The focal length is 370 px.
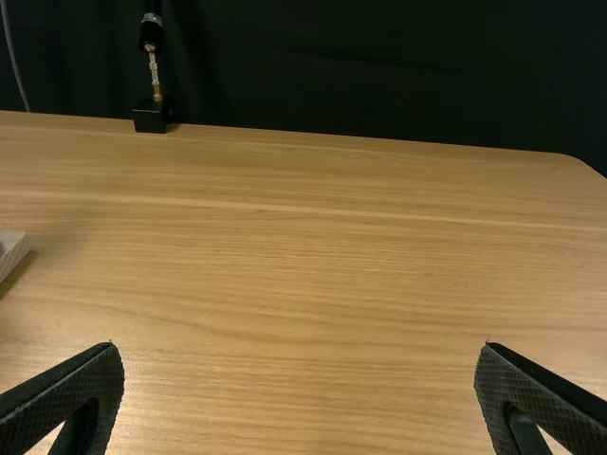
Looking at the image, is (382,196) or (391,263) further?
(382,196)

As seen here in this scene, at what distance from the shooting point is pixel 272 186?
45.7 cm

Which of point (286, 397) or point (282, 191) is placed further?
point (282, 191)

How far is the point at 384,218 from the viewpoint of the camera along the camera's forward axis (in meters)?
0.417

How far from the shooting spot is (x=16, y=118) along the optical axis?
569mm

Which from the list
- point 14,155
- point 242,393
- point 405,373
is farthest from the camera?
point 14,155

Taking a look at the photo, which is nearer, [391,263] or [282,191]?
[391,263]

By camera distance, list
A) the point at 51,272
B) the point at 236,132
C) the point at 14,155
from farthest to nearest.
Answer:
the point at 236,132 > the point at 14,155 > the point at 51,272

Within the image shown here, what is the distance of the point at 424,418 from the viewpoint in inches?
9.21

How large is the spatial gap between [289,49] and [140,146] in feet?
1.022

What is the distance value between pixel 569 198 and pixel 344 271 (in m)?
0.361

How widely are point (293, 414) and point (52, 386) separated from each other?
187 millimetres

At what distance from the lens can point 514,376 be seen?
77mm

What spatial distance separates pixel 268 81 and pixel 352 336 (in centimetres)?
53.4

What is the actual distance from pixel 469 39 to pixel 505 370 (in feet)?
2.243

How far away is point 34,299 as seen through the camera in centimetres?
28.8

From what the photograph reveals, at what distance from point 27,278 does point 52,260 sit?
0.025 meters

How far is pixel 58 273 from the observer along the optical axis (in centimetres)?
31.2

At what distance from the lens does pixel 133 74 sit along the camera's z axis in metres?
0.675

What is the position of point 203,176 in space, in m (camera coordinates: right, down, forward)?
(-0.118, -0.066, 0.462)

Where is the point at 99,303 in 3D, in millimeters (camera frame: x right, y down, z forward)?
(-157, 59, 289)

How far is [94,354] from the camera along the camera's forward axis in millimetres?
84

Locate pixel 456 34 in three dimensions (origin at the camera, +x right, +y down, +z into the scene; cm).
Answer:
(26.7, -32.7, 61.2)
